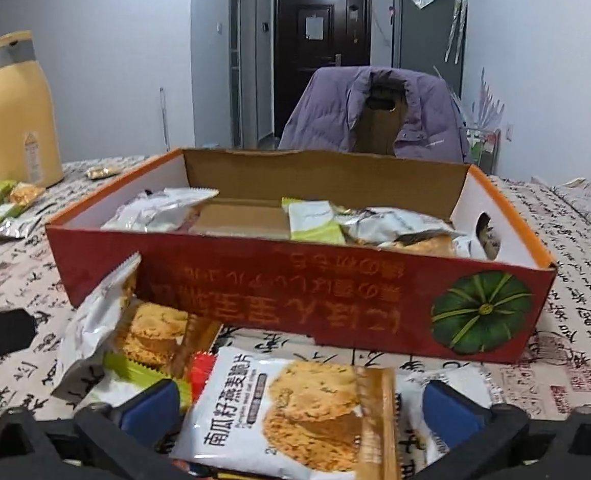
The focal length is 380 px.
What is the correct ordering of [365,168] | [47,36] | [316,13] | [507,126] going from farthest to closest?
[316,13] → [47,36] → [507,126] → [365,168]

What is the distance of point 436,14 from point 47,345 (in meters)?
3.15

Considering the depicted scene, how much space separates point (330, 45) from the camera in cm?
423.9

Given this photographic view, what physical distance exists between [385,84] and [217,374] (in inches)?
44.39

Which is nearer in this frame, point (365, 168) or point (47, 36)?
point (365, 168)

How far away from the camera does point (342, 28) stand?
4.13 m

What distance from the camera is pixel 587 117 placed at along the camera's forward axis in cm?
90.8

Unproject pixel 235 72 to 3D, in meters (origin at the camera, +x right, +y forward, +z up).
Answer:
(-0.592, 3.507, 1.678)

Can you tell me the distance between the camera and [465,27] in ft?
7.89

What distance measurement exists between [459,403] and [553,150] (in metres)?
1.46

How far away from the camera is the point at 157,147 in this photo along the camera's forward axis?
280.3 cm

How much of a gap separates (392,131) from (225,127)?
249.4cm

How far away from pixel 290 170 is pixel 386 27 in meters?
4.55

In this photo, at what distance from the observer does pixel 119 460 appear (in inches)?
2.28

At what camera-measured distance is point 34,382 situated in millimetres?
184

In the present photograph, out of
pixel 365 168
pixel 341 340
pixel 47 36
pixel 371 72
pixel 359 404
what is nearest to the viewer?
pixel 359 404

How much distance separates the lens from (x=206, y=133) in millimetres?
2973

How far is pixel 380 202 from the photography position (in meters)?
0.40

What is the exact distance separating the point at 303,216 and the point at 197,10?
2.82 metres

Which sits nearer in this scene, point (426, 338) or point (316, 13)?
point (426, 338)

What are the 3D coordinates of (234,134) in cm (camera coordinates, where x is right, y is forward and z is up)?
(-59.4, 361.4, 104.7)

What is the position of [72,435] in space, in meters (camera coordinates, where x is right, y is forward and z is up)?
(-0.053, 0.069, -0.043)
